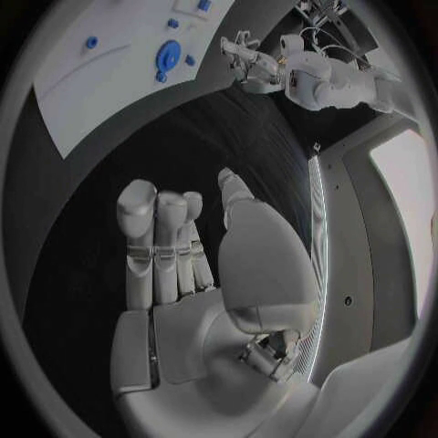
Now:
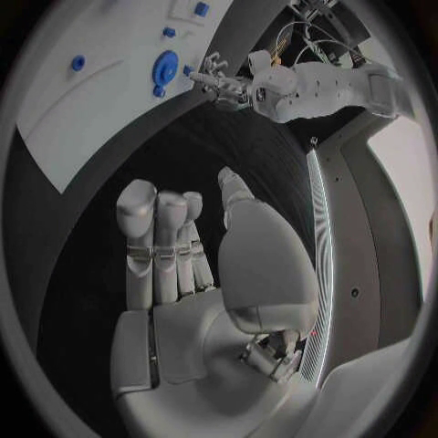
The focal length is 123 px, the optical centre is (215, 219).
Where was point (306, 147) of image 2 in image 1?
[308, 152]
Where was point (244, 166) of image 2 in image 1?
[244, 163]
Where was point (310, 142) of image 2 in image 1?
[313, 148]
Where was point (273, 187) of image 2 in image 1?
[272, 188]
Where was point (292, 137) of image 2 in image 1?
[295, 141]
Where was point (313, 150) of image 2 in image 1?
[315, 156]
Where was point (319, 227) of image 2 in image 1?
[317, 234]
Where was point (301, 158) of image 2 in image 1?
[303, 163]
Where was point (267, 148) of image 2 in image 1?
[269, 149]
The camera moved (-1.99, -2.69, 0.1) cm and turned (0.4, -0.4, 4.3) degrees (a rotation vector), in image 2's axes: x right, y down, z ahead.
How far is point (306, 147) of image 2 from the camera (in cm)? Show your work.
Match in image 1: (308, 152)
Lens distortion: too large to triangulate
Depth ~ 219.7 cm
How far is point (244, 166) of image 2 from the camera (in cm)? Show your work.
Match in image 1: (244, 163)
Lens distortion: too large to triangulate
Depth ~ 91.5 cm
